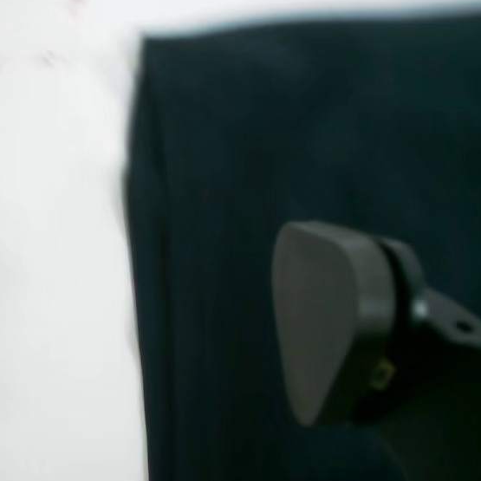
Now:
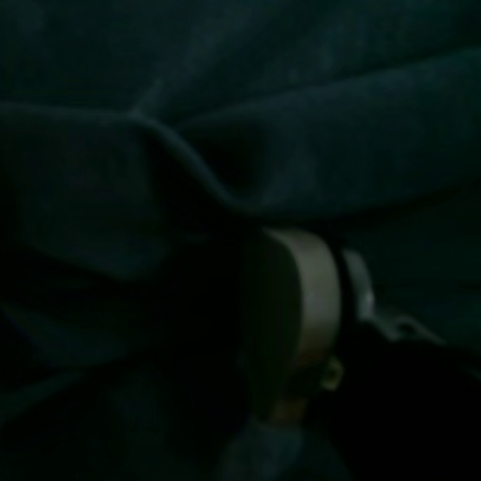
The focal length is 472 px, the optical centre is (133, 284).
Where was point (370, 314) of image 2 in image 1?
on the gripper
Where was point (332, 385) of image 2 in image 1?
on the gripper
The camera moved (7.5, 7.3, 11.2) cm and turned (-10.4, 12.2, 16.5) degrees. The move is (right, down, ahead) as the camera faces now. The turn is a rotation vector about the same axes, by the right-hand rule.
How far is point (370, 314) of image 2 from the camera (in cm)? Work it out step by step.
In image 1: it moves with the camera, so can't triangulate
Estimated depth ≈ 7.9 cm
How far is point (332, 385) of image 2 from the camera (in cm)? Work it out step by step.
In image 1: it moves with the camera, so can't triangulate
Estimated depth ≈ 8.4 cm
